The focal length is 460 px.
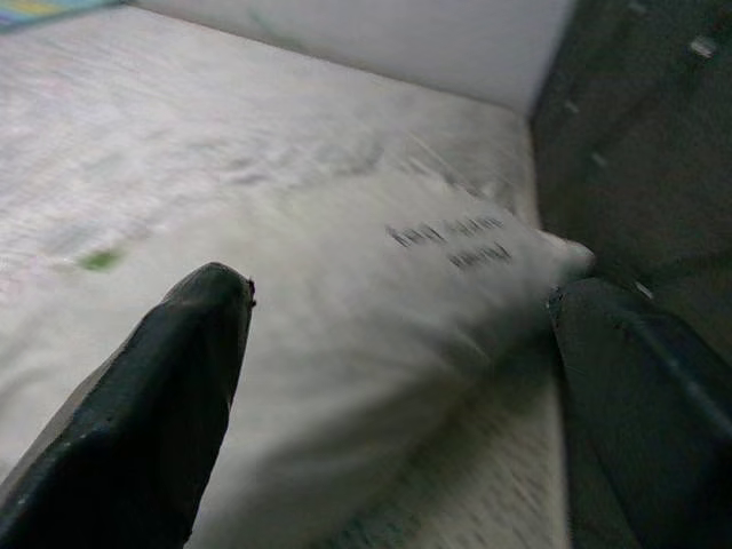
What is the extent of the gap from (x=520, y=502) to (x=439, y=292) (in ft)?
0.669

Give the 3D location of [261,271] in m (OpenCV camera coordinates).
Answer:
(-0.081, 0.002, 0.357)

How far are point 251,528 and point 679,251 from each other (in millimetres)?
377

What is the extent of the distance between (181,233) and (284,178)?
0.386m

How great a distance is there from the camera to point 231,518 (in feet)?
0.811

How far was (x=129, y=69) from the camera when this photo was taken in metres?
0.996

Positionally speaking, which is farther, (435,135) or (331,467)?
(435,135)

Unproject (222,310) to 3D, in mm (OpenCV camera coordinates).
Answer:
(-25, 7, 81)

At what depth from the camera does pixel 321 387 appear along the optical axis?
307mm

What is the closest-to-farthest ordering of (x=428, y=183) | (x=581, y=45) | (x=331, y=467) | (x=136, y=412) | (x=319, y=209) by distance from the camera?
(x=136, y=412)
(x=331, y=467)
(x=319, y=209)
(x=428, y=183)
(x=581, y=45)

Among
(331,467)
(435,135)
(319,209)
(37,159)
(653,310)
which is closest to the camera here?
(653,310)

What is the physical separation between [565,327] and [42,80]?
1.091 meters

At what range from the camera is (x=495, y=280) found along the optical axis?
1.447ft

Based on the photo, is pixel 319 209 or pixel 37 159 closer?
pixel 319 209

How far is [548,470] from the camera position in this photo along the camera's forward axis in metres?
0.447

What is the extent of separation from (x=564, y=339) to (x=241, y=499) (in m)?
0.217

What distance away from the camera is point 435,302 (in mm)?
390

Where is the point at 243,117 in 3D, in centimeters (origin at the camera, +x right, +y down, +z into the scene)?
(-24.5, -29.7, 91.8)

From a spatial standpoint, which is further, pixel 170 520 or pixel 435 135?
pixel 435 135

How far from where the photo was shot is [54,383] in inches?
11.57

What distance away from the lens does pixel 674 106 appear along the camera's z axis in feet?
1.502

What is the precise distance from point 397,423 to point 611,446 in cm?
27.3

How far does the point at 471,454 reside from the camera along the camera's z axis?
444mm
